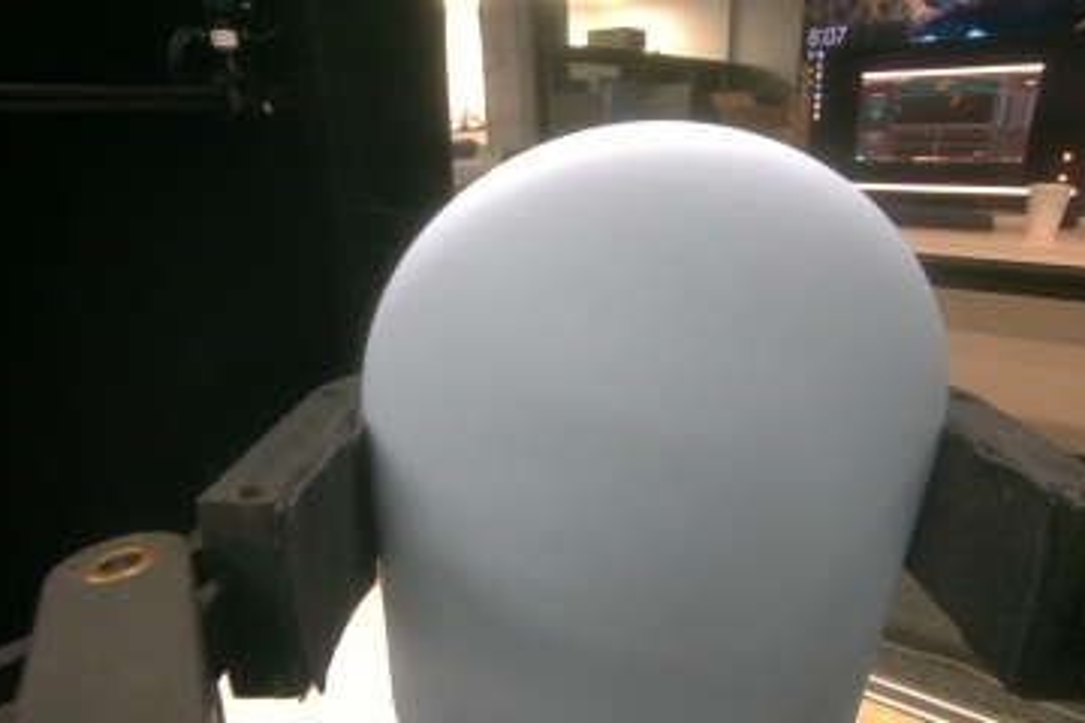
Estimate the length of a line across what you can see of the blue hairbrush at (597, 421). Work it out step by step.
Real size: about 7.3 cm
Edge pixels: (366, 421), (941, 421)
Size in pixels = 941 - 366 = 575 px
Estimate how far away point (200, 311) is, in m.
1.225
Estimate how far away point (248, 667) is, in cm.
7.0
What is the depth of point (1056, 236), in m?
1.335
